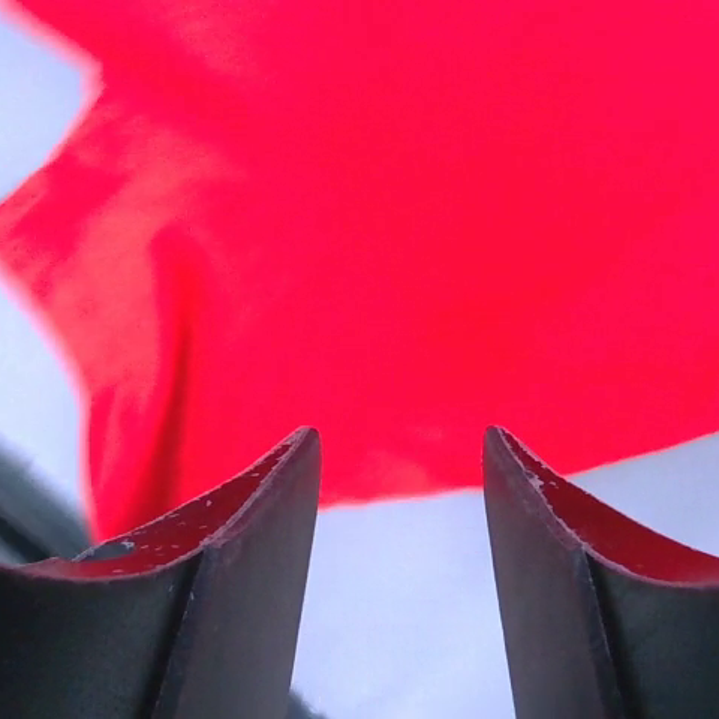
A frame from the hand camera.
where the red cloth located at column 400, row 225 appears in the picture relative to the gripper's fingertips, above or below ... above
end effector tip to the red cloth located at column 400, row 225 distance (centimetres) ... 9.3
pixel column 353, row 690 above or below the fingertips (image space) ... below
